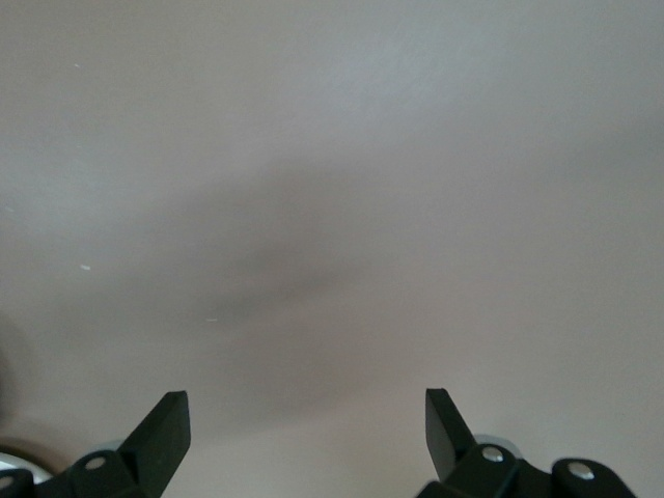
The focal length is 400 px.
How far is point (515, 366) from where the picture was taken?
51.0 centimetres

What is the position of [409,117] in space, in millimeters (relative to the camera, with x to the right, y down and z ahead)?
(79, -140, 422)

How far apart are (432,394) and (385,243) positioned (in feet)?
1.06

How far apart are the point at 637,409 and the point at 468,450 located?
57.3 cm

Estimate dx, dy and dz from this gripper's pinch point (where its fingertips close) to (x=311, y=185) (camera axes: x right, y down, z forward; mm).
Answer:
(-14, -132, 280)

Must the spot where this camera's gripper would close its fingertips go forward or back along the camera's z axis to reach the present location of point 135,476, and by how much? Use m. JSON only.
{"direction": "back", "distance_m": 0.053}

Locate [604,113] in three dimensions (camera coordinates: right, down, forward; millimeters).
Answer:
(284, -144, 419)

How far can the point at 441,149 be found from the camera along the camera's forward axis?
43.2 centimetres

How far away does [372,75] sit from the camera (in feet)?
1.35

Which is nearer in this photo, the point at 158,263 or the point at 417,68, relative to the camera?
the point at 417,68

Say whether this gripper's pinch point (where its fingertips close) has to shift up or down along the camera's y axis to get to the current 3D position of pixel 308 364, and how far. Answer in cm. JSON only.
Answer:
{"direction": "down", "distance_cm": 8.5}

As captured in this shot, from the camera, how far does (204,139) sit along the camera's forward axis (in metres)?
0.43

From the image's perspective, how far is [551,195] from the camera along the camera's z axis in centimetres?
44.5

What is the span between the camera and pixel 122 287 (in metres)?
0.48

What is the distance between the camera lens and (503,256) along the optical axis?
1.530 feet

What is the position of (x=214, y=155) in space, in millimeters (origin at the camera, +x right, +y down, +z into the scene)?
(-131, -104, 435)

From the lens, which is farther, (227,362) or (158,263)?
(227,362)

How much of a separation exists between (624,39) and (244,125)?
394 millimetres

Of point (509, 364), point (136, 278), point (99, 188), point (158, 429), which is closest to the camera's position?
point (158, 429)

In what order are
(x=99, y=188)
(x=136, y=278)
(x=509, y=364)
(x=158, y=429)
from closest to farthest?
(x=158, y=429)
(x=99, y=188)
(x=136, y=278)
(x=509, y=364)

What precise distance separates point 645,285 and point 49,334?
734 mm

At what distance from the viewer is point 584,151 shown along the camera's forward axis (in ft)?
1.41

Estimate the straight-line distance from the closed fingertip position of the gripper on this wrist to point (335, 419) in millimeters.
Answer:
407

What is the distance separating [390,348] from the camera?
503 mm

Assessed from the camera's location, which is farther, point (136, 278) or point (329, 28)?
point (136, 278)

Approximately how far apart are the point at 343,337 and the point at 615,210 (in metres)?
0.35

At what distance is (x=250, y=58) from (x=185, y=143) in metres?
0.11
